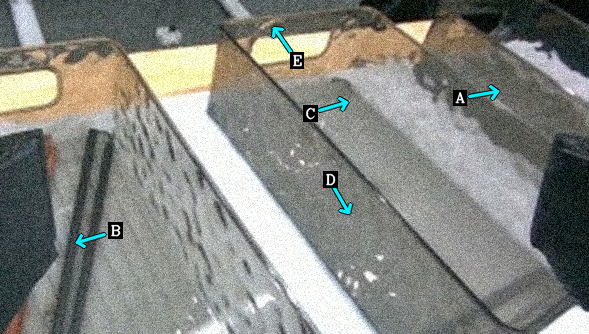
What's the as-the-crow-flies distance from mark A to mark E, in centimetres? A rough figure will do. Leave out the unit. 21
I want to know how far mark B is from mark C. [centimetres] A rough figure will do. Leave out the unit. 26
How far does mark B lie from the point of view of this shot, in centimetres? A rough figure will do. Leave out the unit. 27
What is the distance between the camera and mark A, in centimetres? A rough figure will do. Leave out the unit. 44
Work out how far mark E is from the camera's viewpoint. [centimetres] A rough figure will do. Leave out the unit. 37
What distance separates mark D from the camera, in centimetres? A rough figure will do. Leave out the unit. 28
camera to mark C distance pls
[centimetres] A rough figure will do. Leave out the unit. 44
